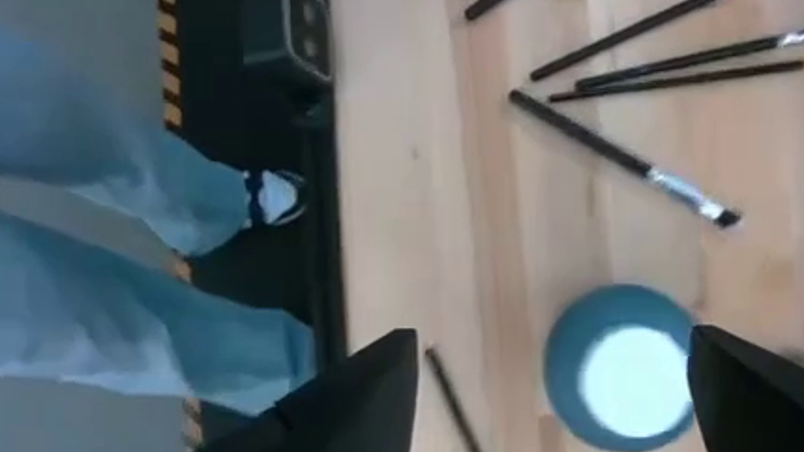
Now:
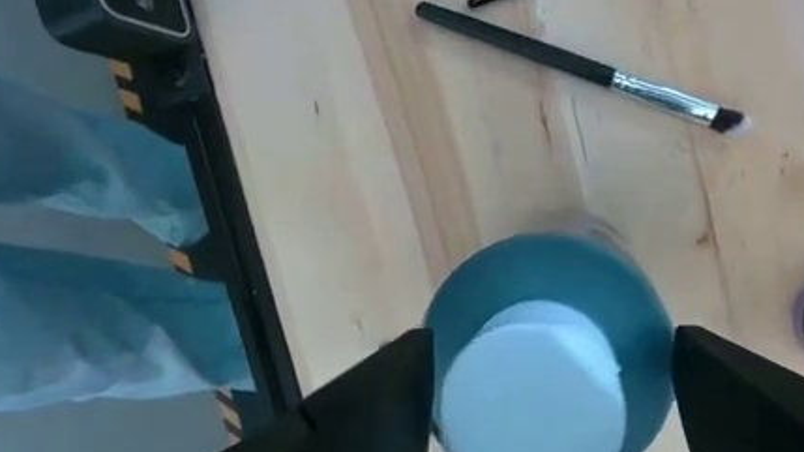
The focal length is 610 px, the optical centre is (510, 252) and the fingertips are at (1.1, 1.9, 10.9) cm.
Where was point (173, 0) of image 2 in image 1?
[325, 53]
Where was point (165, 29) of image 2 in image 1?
[318, 72]
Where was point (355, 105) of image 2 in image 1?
[445, 157]
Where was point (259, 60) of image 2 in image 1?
[376, 108]
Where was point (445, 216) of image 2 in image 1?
[499, 254]
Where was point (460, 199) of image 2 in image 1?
[514, 243]
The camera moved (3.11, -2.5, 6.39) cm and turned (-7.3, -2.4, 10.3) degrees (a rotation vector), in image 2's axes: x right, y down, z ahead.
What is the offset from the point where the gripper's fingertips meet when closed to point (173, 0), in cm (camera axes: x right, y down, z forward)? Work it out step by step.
Match in image 1: (325, 53)
Lens distortion: small
With the camera's turn undone = (325, 53) rotated by (7.3, 2.4, -10.3) degrees = (304, 3)
Shift in x = 304 - 173 = 131 px
Pixels from centre = 304 - 510 = -206 px
Depth = (focal length × move right - pixels from centre × move ahead) / shift = (610 × 3.11 - (-206) × 6.39) / 131 = (1897.1 - (-1316.34)) / 131 = 3213.44 / 131 = 24.5 cm
Right of the camera ≈ -13.7 cm
Down from the camera ≈ -10.3 cm
From the fingertips = (right, down, depth) - fingertips = (-13.7, -10.3, 24.5) - (1.1, 1.9, 10.9) = (-14.8, -12.2, 13.6) cm
Between the fingers? no
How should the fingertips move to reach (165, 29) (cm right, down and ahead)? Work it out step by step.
Match in image 1: (318, 72)
Lens distortion: small
With the camera's turn undone = (318, 72) rotated by (7.3, 2.4, -10.3) degrees = (301, 24)
Shift in x = 301 - 165 = 136 px
Pixels from centre = 301 - 510 = -209 px
Depth = (focal length × move right - pixels from centre × move ahead) / shift = (610 × 3.11 - (-209) × 6.39) / 136 = (1897.1 - (-1335.51)) / 136 = 3232.61 / 136 = 23.8 cm
Right of the camera ≈ -13.6 cm
Down from the camera ≈ -8.8 cm
From the fingertips = (right, down, depth) - fingertips = (-13.6, -8.8, 23.8) - (1.1, 1.9, 10.9) = (-14.7, -10.7, 12.9) cm
Between the fingers? no
